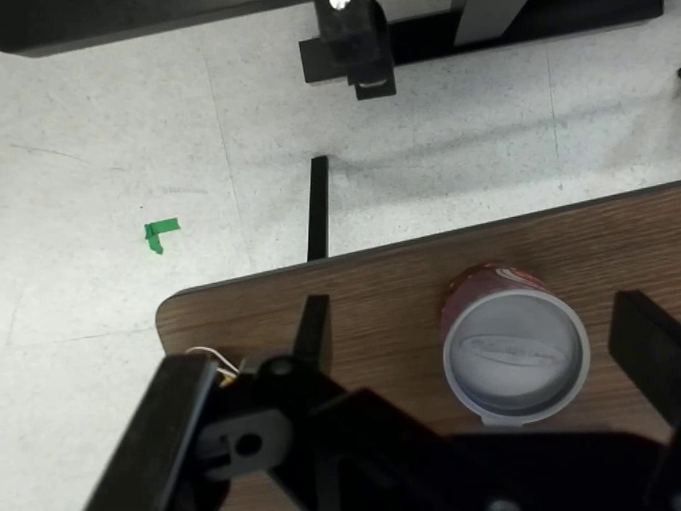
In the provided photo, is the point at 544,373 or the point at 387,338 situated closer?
the point at 544,373

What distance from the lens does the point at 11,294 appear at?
49.20 inches

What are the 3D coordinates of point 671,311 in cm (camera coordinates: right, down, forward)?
(18.5, 3.1, 27.7)

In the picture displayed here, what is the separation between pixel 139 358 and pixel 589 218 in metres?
1.16

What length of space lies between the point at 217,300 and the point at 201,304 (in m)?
0.01

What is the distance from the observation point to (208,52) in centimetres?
106.8

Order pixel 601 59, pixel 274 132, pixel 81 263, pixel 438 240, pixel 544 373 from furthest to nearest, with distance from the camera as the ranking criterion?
pixel 81 263, pixel 274 132, pixel 601 59, pixel 438 240, pixel 544 373

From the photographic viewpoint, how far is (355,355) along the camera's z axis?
1.035ft

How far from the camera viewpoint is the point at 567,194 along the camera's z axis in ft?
3.30

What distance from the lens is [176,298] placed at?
33.0 cm

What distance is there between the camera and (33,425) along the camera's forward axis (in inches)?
51.84

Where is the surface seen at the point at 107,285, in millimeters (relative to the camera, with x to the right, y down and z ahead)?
(-518, 68, 1215)

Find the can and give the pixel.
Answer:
(516, 355)

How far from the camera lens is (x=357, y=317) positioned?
311 millimetres

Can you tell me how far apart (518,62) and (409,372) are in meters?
0.84

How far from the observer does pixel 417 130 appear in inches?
40.79

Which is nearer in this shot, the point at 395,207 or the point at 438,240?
the point at 438,240

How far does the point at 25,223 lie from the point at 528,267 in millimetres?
1220
